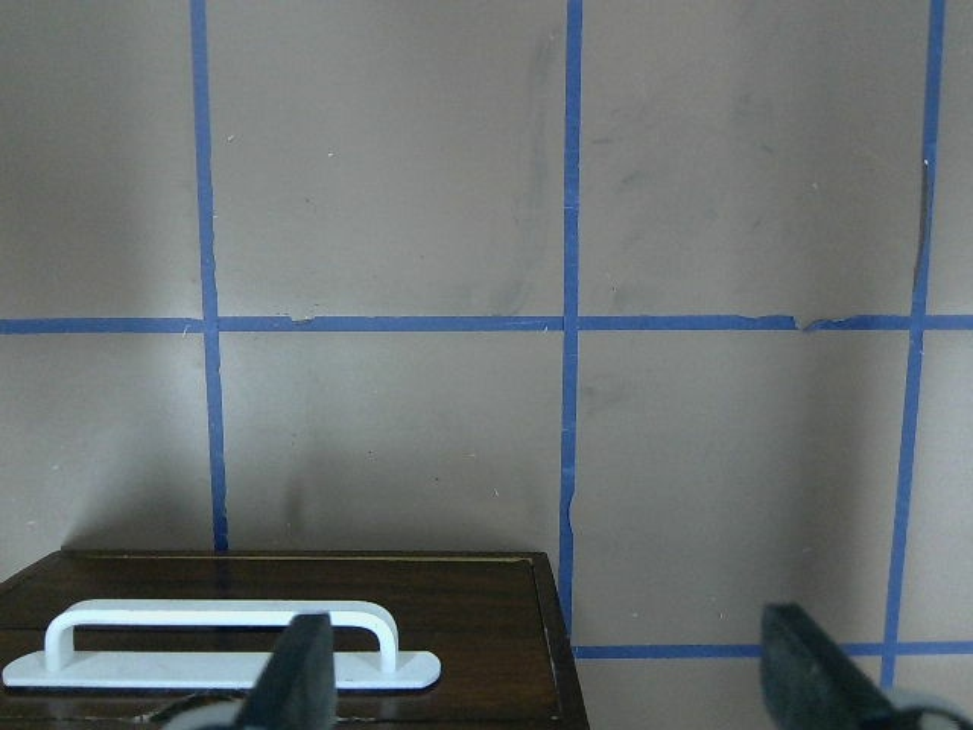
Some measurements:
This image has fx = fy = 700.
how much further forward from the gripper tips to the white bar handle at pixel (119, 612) 0.18 m.
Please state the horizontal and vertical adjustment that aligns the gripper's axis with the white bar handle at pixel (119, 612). 0.19 m left, 0.08 m down.
